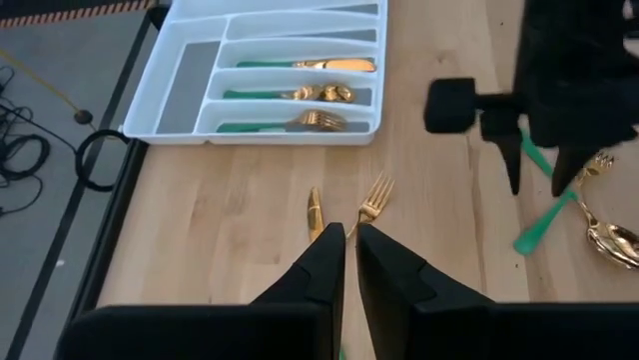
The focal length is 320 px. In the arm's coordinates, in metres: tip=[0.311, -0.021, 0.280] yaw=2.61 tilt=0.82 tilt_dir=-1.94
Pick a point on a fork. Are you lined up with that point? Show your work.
Fork: pixel (375, 200)
Where the gripper would land if lowered straight down: (377, 310)
Error right in the image: about 0.008 m
Error up in the image: about 0.131 m
Image right, in the arm's axes = (cos(yaw), sin(yaw)) = (cos(2.61), sin(2.61)) = (-0.862, 0.507)
Image up, in the arm's axes = (-sin(yaw), cos(yaw)) = (-0.507, -0.862)
Move = error right * image right + error up * image up = 0.008 * (-0.862, 0.507) + 0.131 * (-0.507, -0.862) = (-0.073, -0.109) m
New position = tip + move = (0.311, -0.021) + (-0.073, -0.109) = (0.238, -0.130) m
Length of the move = sqrt((-0.073)^2 + (-0.109)^2) = 0.131 m
Lined up (within 0.02 m)? 0.131 >= 0.02, so no
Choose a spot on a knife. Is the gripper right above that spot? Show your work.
Knife: pixel (314, 211)
Where the gripper would land if lowered straight down: (377, 310)
Error right in the image: about -0.072 m
Error up in the image: about 0.121 m
Image right, in the arm's axes = (cos(yaw), sin(yaw)) = (cos(2.61), sin(2.61)) = (-0.862, 0.507)
Image up, in the arm's axes = (-sin(yaw), cos(yaw)) = (-0.507, -0.862)
Move = error right * image right + error up * image up = -0.072 * (-0.862, 0.507) + 0.121 * (-0.507, -0.862) = (0.001, -0.141) m
New position = tip + move = (0.311, -0.021) + (0.001, -0.141) = (0.312, -0.162) m
Length of the move = sqrt(0.001^2 + (-0.141)^2) = 0.141 m
Lined up (within 0.02 m)? 0.141 >= 0.02, so no
